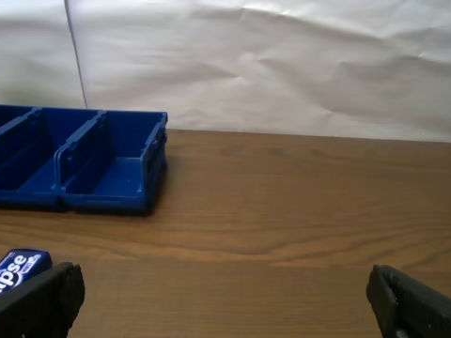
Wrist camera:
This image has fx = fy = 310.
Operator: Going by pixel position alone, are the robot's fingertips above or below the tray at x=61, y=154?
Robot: Below
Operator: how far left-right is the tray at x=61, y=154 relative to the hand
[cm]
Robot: Left by 19.9 cm
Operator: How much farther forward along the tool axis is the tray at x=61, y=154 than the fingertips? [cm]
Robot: Approximately 21.1 cm
